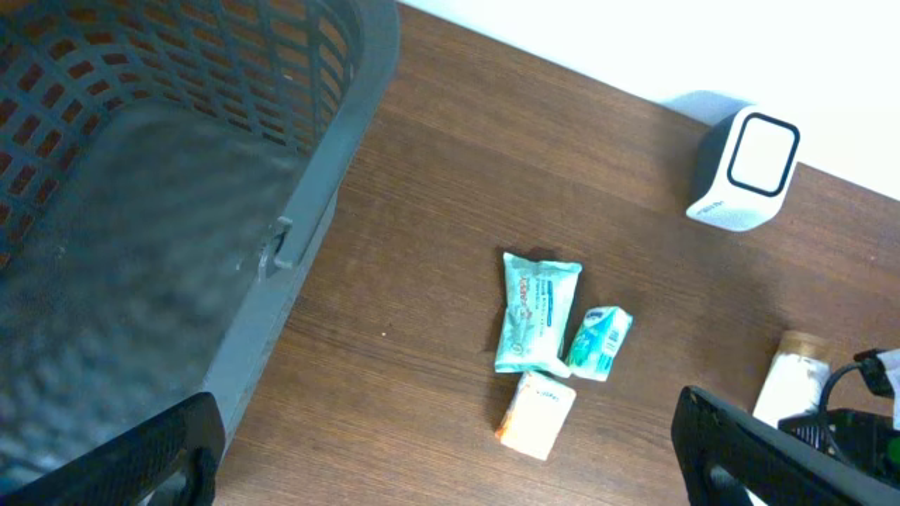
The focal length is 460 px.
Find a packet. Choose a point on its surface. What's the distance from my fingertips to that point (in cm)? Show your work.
Where the fingertips would meet: pixel (446, 416), depth ≈ 9.5 cm
Packet: pixel (542, 281), depth ≈ 49.1 cm
Ahead = object depth - fingertip depth = 49.1 - 9.5 = 39.6 cm
Right of the fingertips ≈ 9.9 cm
Down from the fingertips ≈ -0.5 cm
Distance = √(ahead² + right² + down²) = √(39.6² + 9.9² + (-0.5)²) = 40.8 cm
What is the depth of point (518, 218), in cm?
53.0
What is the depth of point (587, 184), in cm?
55.6
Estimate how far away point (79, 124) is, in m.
0.425
